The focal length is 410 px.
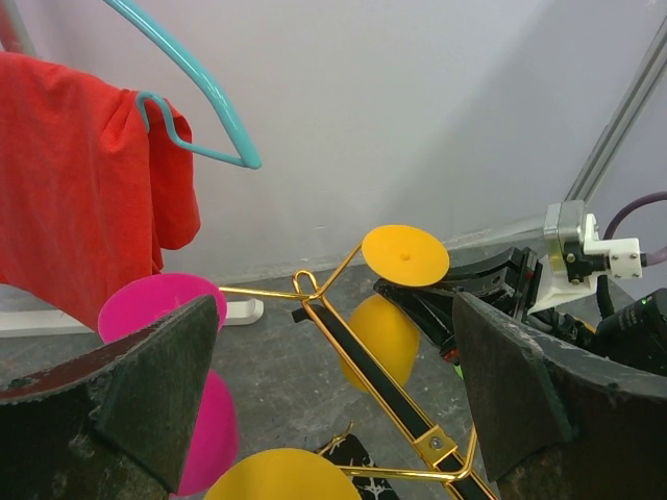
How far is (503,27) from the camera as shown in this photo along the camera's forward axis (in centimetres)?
55.9

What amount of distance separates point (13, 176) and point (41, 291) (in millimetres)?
138

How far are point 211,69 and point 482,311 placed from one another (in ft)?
1.492

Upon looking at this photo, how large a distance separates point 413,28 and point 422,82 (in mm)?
75

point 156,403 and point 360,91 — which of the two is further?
point 360,91

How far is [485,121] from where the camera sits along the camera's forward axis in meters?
0.652

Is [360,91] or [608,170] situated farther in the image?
[608,170]

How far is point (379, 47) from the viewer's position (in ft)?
1.683

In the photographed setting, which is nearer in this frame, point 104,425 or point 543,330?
point 104,425

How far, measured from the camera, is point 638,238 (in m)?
0.786

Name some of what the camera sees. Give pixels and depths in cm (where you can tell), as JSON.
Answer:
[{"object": "yellow glass", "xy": [384, 333]}, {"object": "rack", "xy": [365, 365], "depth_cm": 25.9}]

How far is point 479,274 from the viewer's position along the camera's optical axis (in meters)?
0.324

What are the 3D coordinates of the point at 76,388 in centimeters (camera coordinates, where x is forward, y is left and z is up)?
(7.1, 4.7, -2.5)

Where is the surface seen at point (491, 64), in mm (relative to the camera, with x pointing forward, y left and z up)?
(587, -221, 270)

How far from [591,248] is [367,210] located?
448mm

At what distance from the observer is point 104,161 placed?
24.7 cm

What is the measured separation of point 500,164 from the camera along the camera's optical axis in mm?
733

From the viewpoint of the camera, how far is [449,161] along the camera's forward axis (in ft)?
2.223
